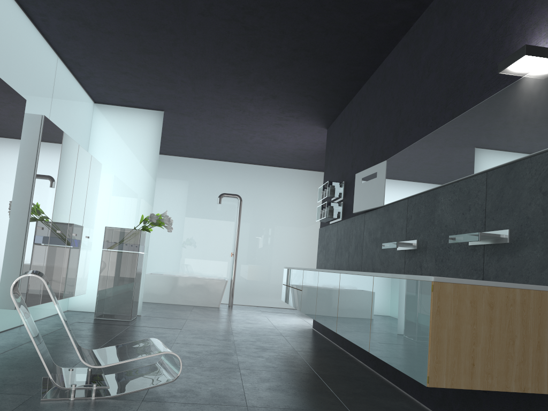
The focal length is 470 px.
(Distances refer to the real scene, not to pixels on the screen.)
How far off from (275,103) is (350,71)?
1.78 m

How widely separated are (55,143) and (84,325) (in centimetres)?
268

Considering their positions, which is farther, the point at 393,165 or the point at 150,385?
the point at 393,165

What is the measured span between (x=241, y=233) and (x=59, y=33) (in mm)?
7402

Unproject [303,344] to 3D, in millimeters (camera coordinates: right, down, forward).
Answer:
(426, 1845, 6812)

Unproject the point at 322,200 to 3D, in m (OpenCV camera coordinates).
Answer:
(0.81, -0.25, 7.89)

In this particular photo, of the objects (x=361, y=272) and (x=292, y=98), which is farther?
(x=292, y=98)

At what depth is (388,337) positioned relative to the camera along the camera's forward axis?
2.97 meters

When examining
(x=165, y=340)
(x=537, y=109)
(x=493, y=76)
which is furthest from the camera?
(x=165, y=340)

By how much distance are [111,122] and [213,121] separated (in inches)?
74.1

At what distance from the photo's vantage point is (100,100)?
8.58 meters

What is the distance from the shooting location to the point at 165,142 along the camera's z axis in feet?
37.1

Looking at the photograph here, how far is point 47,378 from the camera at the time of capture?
384 cm

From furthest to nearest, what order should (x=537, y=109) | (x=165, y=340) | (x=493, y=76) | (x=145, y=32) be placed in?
(x=165, y=340) → (x=145, y=32) → (x=493, y=76) → (x=537, y=109)

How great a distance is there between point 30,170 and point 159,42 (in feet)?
7.37

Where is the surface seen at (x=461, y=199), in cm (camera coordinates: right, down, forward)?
(146, -13, 370)

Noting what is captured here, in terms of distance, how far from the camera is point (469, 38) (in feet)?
12.7

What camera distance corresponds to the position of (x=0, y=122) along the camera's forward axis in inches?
175

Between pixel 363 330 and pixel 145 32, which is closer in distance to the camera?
pixel 363 330

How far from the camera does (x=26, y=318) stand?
3.44 metres

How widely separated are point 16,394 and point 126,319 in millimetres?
4306

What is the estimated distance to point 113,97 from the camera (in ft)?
27.4

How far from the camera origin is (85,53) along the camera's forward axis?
6.61 meters
